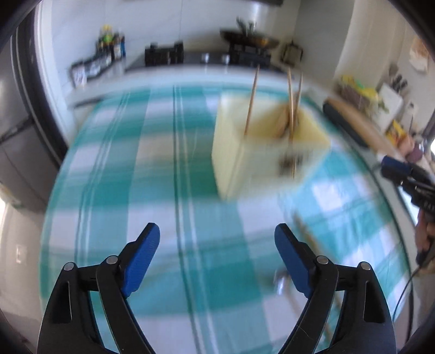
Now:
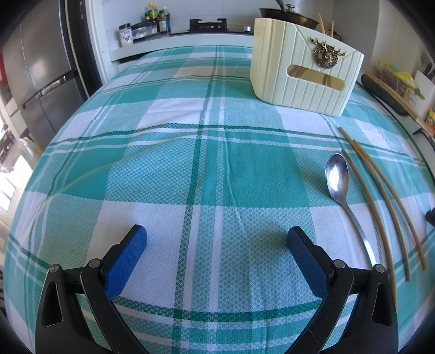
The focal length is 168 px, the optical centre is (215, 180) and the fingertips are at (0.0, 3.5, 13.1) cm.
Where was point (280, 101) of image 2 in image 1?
[241, 199]
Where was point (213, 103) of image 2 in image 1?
[183, 218]
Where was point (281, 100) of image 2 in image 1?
[243, 198]
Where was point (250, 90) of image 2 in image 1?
[213, 184]
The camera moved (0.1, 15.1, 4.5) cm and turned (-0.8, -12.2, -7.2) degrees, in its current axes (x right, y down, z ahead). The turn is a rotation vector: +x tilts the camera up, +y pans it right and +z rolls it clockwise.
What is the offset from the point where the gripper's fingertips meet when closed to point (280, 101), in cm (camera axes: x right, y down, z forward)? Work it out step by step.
Same point in image 1: (241, 199)
Lens distortion: too large to triangulate
Depth ≈ 20.9 cm
Right of the camera ≈ 9.2 cm
Down from the camera ≈ -11.2 cm
Offset = (right, down, depth) - fingertips = (9.2, -11.2, 20.9) - (0.0, 3.5, 13.1) = (9.2, -14.7, 7.8) cm
Would the fingertips close on that exact spot? no
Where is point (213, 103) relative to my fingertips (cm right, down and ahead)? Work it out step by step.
Same point in image 1: (183, 218)
Lens distortion: small
With the camera's turn undone = (183, 218) rotated by (0.8, 12.2, 7.2) degrees = (215, 213)
Parallax in y = 213 - 103 = 110 px
Pixels from centre = 213 - 180 = 33 px
Depth = (focal length * move down - pixels from centre * move ahead) / parallax = (168 * 15.1 - 33 * 4.5) / 110 = (2536.8 - 148.5) / 110 = 2388.3 / 110 = 21.7 cm
Right of the camera ≈ -0.4 cm
Down from the camera ≈ -10.6 cm
Offset = (right, down, depth) - fingertips = (-0.4, -10.6, 21.7) - (0.0, 3.5, 13.1) = (-0.4, -14.1, 8.6) cm
Would the fingertips close on that exact spot? no
